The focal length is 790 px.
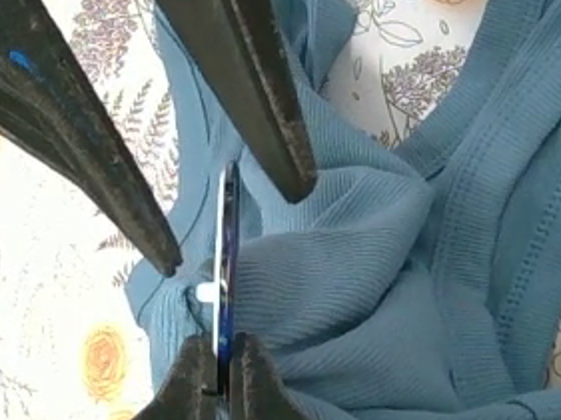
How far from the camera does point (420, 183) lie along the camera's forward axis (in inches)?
10.07

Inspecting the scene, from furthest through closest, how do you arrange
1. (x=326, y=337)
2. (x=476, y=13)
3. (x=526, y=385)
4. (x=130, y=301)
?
1. (x=130, y=301)
2. (x=476, y=13)
3. (x=526, y=385)
4. (x=326, y=337)

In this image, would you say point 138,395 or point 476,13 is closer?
point 476,13

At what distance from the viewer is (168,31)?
14.91 inches

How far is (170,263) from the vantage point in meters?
0.150

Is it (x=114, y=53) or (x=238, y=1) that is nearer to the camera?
(x=238, y=1)

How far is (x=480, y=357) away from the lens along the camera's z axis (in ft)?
0.799

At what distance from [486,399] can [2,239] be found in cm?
31.5

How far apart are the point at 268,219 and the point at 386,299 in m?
0.060

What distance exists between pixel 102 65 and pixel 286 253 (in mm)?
229

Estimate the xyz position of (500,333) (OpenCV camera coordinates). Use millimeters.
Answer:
(70, 40, 253)

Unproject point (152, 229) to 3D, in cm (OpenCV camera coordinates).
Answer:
(-2.4, 0.4, 14.5)

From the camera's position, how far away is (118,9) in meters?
0.413

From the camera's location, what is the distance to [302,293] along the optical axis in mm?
223

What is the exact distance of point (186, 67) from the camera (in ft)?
1.199

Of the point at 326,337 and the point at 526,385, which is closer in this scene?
the point at 326,337

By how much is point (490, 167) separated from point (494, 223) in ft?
0.061

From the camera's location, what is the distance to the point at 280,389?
11.2 centimetres

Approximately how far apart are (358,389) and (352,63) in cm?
14.4

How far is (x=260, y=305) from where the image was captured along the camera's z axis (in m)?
0.219

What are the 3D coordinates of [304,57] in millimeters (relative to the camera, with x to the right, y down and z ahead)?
(9, -60, 313)

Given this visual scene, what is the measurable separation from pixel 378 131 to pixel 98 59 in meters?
0.183

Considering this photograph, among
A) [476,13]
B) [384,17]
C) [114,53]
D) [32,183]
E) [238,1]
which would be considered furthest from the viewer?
[32,183]
